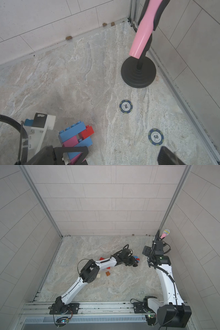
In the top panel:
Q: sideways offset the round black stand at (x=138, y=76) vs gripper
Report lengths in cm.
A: Estimate: 10.7 centimeters to the right.
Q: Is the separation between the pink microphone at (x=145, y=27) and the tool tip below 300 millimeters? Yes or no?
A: yes
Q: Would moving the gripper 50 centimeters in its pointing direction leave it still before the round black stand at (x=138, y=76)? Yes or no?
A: no
